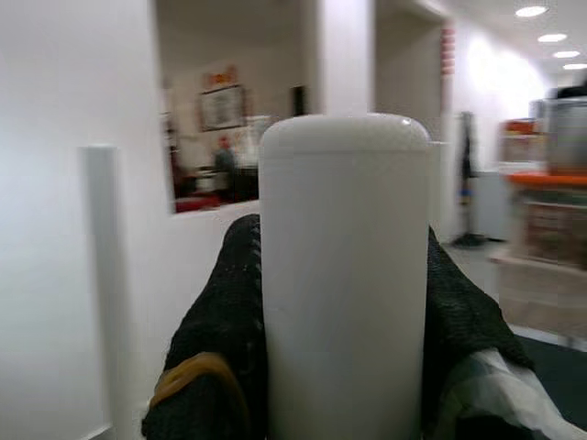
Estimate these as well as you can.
| more remote of pixel column 421, row 377 and pixel column 527, row 298 | pixel column 527, row 298 |
| nearer item, pixel column 420, row 313 vs pixel column 560, row 125 | pixel column 420, row 313 |
| distance camera to pixel column 571, row 258 | 90.0 cm |
